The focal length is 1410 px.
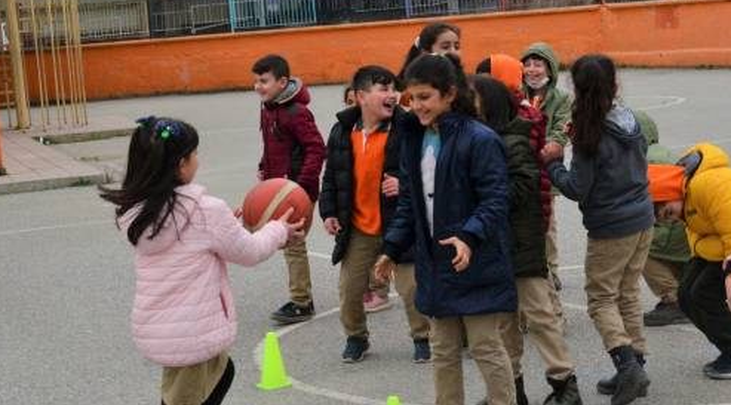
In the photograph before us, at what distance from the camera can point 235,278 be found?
1044cm

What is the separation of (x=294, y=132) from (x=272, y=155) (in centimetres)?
26

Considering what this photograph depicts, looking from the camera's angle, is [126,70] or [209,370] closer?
[209,370]

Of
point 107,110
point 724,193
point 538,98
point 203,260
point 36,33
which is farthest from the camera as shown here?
point 107,110

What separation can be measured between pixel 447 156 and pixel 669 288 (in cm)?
274

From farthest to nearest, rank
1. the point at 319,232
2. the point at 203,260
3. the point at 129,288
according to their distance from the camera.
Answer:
the point at 319,232
the point at 129,288
the point at 203,260

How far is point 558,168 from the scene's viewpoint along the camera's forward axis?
21.5 feet

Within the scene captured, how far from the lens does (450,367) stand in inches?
243

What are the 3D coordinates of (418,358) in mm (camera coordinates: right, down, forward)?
(297, 867, 7812)

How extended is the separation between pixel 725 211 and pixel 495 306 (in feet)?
4.90

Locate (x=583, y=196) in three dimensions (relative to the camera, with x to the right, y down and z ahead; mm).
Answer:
(1017, -28, 6540)

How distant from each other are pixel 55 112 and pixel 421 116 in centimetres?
2008

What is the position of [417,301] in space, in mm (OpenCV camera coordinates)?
(226, 433, 6120)

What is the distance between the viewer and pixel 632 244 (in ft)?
21.8

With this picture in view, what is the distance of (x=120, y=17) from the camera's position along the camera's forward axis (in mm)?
31855

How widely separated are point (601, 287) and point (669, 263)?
1.57 meters

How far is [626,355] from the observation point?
21.7ft

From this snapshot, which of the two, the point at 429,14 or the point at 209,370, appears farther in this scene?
the point at 429,14

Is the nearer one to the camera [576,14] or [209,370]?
[209,370]

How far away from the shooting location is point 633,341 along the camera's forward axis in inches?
273

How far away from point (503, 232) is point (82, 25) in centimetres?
2803

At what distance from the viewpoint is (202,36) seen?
1170 inches

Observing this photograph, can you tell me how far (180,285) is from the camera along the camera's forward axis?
17.8ft
